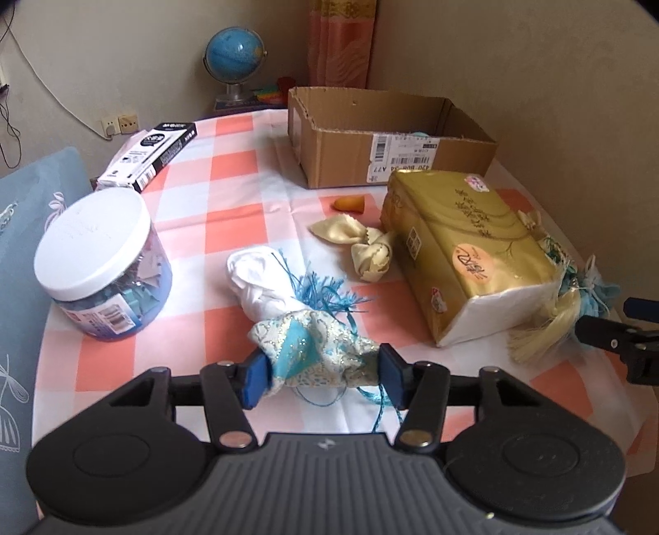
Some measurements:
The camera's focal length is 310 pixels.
Seen from the camera, point (488,195) lies at a depth of 22.7 cm.
In the comparison between point (222,114) and point (65,280), the closer to the camera is point (65,280).
Comparing point (253,388) and point (489,214), the smaller distance from the camera belongs to point (253,388).
As far as I can tell, point (235,112) is 90.6 cm from the camera.
